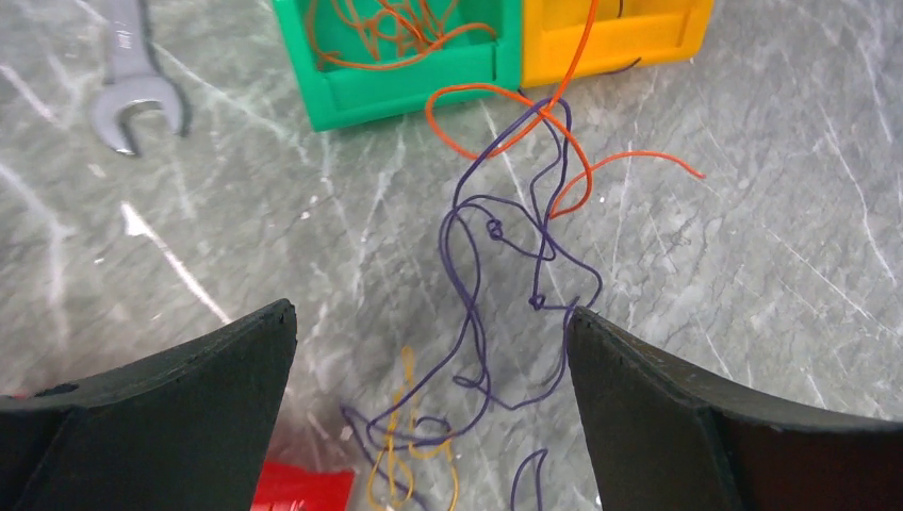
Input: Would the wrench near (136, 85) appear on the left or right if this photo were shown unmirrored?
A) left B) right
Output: A)
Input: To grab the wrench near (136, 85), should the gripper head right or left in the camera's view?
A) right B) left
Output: B)
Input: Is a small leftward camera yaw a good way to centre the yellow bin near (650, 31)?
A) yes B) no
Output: B)
